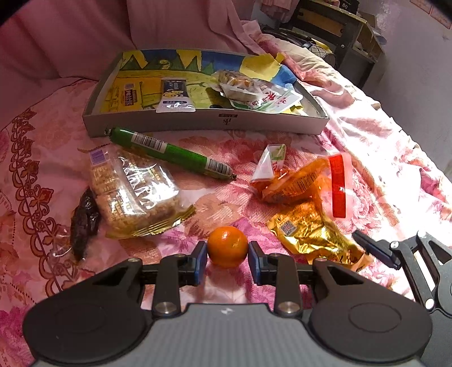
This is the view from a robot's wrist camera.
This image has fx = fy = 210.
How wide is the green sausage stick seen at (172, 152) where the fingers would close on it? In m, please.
0.018
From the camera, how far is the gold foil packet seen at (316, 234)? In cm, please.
17.8
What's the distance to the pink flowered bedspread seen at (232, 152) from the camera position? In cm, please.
25.1
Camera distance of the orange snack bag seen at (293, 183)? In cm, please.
19.5
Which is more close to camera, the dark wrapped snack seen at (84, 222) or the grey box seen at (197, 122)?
dark wrapped snack
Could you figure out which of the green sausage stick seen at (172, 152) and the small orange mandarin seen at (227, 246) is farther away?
green sausage stick
